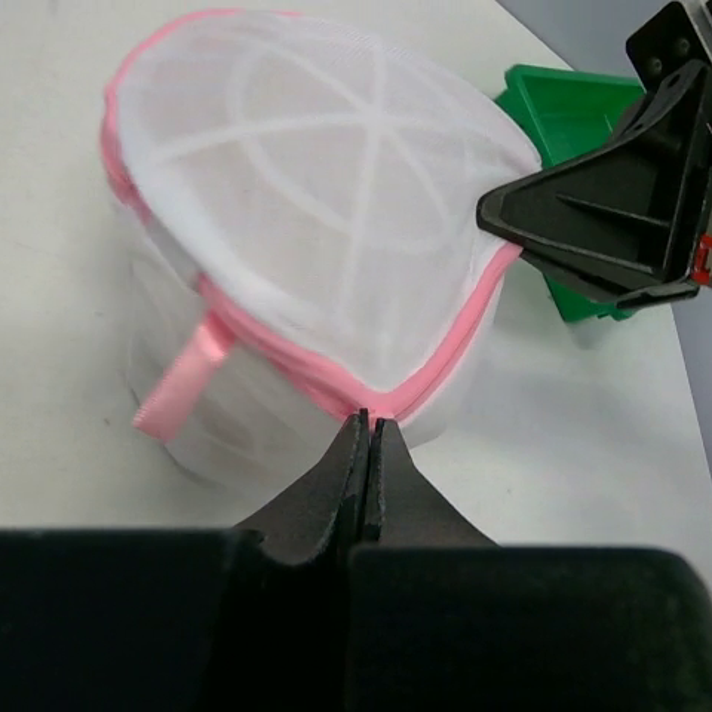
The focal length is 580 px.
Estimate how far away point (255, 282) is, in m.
0.157
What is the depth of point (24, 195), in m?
0.261
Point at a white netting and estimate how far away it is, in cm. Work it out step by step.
Position in the image: (309, 156)
Opposite edges: (136, 61), (479, 275)
Size in pixels = √((479 - 136)² + (275 - 61)²) = 404 px
Physical size ≈ 13.0 cm
Depth = focal length · physical size / size in pixels = 580 · 13.0 / 404 = 18.7 cm
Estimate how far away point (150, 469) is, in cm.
26.5
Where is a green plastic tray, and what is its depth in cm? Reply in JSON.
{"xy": [567, 110], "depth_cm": 68.2}
